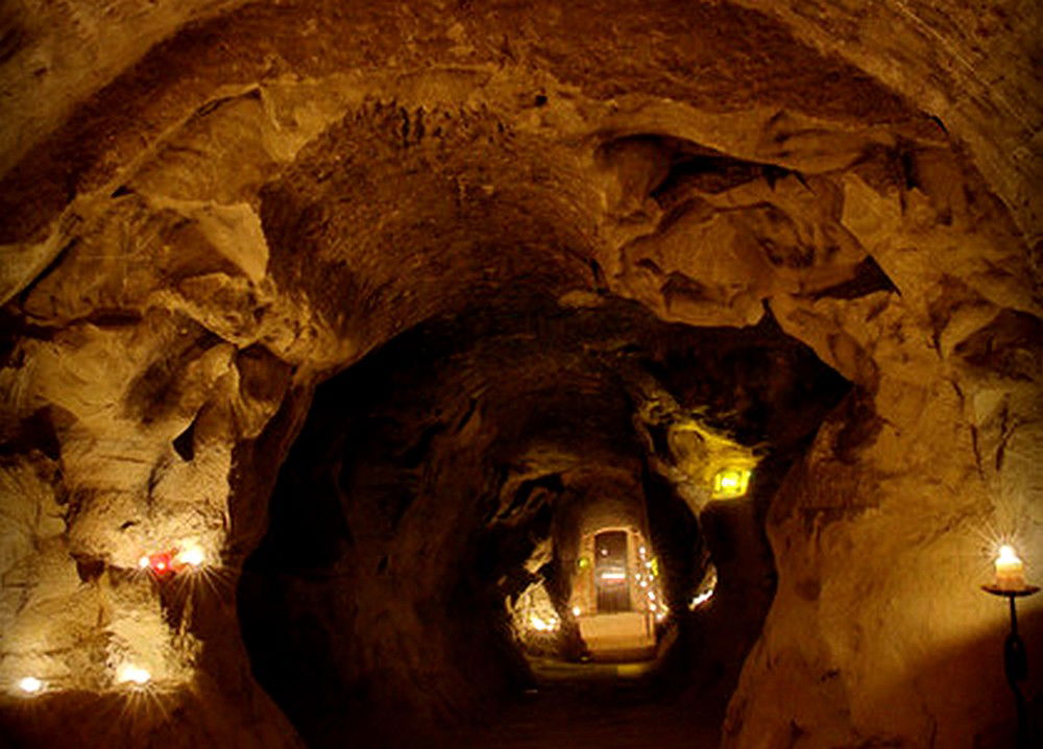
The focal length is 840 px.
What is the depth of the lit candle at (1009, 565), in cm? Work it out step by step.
Opposite edges: (1005, 544), (1015, 592)
Physical span ≈ 20.2 cm
Span in the image = √((1015 − 1005)² + (592 − 544)²) = 49 px
Depth = focal length × physical span ÷ span in the image = 840 × 20.2 ÷ 49 = 346.3 cm
